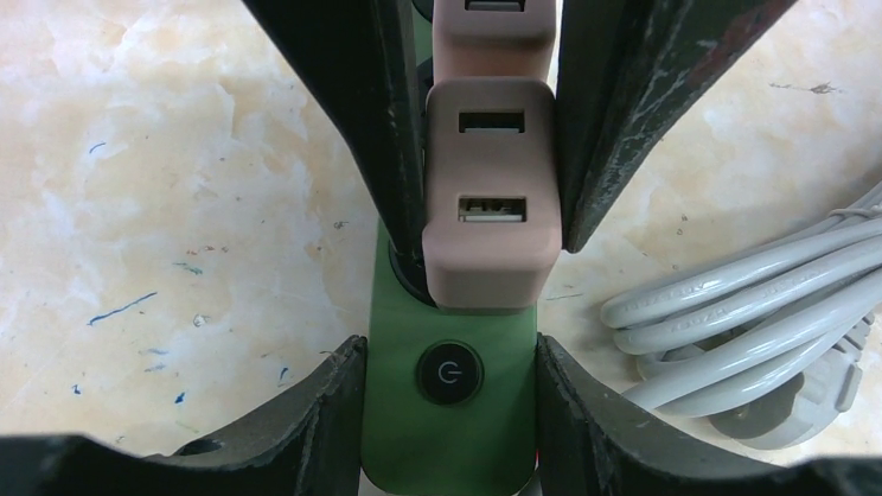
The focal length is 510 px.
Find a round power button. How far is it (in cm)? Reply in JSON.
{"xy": [448, 374], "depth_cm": 12.9}
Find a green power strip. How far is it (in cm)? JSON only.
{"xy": [441, 450], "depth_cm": 12.7}
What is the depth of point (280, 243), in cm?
17.8
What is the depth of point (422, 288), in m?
0.131
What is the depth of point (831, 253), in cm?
13.7
